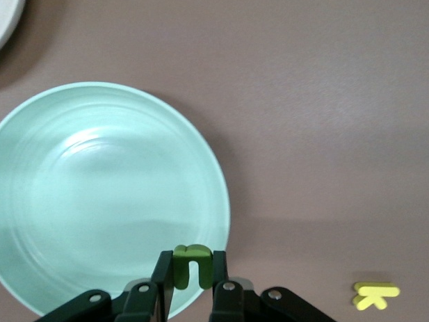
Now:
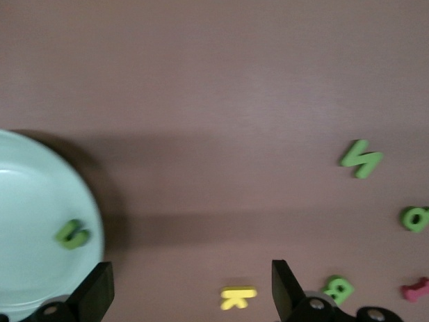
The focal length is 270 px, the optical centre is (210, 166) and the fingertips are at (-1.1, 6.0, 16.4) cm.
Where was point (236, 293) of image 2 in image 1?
[373, 291]
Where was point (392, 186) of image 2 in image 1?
out of view
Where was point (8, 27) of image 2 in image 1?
out of view
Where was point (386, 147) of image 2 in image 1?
out of view
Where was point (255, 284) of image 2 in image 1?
[397, 280]
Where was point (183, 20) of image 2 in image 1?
out of view
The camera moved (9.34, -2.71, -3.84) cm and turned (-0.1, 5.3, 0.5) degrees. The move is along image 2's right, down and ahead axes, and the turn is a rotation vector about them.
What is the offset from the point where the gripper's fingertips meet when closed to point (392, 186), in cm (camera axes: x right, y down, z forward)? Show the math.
Match in image 1: out of view, so can't triangulate
Estimated depth ~ 27.9 cm
Right of the camera ~ 19.0 cm
Down from the camera ~ 2.0 cm
Offset = (right, down, depth) - fingertips = (19.0, 2.0, 27.9) - (-1.1, 6.0, 16.4) = (20.1, -4.0, 11.5) cm
Is that point where the fingertips would close? no
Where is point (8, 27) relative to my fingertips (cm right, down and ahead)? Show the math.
Match in image 1: out of view, so can't triangulate
Estimated depth ~ 23.8 cm
Right of the camera ~ -18.0 cm
Down from the camera ~ -12.4 cm
Offset = (right, down, depth) - fingertips = (-18.0, -12.4, 23.8) - (-1.1, 6.0, 16.4) = (-16.9, -18.4, 7.4) cm
Is that point where the fingertips would close? no
